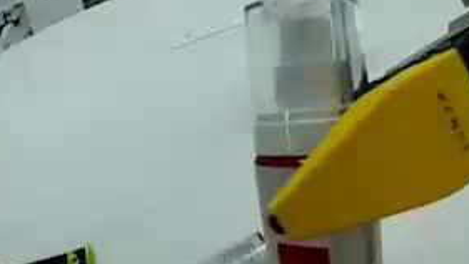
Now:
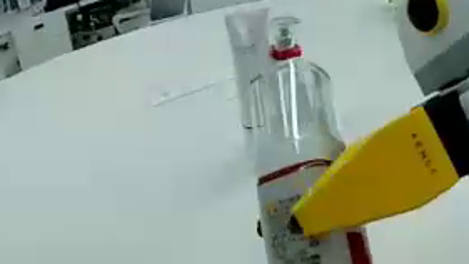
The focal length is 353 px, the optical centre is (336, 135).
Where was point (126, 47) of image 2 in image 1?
[140, 0]
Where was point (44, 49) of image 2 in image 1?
[56, 16]
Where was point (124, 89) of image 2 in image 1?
[143, 36]
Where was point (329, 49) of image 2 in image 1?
out of view
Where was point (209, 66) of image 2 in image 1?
[232, 10]
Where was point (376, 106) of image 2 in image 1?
[410, 43]
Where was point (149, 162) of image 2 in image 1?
[173, 101]
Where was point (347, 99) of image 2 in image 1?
[380, 37]
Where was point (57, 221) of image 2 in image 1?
[73, 167]
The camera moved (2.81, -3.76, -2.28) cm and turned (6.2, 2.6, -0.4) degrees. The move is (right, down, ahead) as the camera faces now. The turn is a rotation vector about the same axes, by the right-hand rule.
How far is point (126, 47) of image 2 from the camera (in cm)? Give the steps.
In image 1: (140, 0)
Lens distortion: too large to triangulate
Estimated depth: about 84.6 cm
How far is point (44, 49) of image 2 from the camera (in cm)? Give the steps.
In image 1: (56, 16)
Lens distortion: too large to triangulate
Estimated depth: about 161.4 cm
